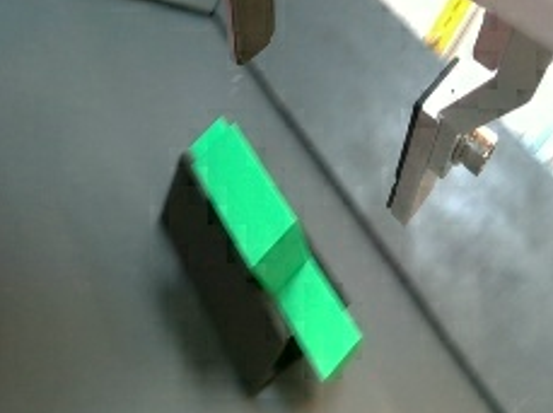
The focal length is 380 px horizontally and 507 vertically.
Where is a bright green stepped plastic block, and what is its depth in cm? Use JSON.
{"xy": [257, 218], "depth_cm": 20.2}
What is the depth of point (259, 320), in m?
0.221
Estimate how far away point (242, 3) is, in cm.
14.4
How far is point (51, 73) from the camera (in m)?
0.310
